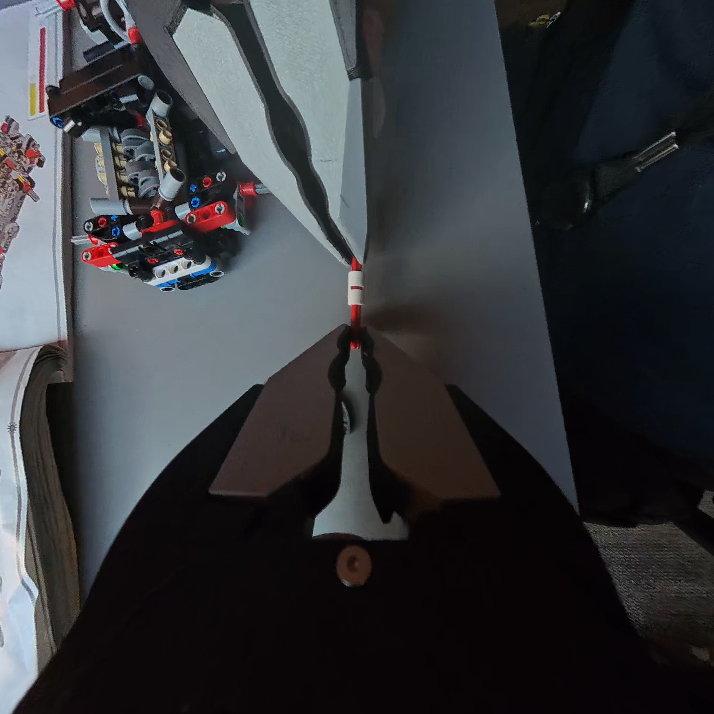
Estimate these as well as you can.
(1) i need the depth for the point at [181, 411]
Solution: 174 mm
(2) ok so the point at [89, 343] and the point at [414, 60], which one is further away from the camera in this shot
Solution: the point at [89, 343]
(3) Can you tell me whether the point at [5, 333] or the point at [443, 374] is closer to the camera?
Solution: the point at [443, 374]
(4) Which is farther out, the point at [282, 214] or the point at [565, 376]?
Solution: the point at [565, 376]
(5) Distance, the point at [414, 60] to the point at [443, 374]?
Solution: 169 mm
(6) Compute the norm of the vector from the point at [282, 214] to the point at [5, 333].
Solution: 199 mm
